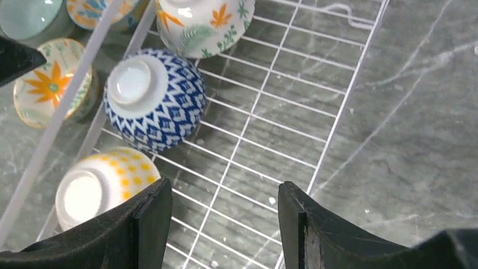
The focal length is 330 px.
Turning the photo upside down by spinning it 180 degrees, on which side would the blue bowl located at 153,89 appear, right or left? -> right
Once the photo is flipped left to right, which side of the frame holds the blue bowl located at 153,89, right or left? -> right
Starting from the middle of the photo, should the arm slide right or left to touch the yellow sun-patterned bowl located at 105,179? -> left
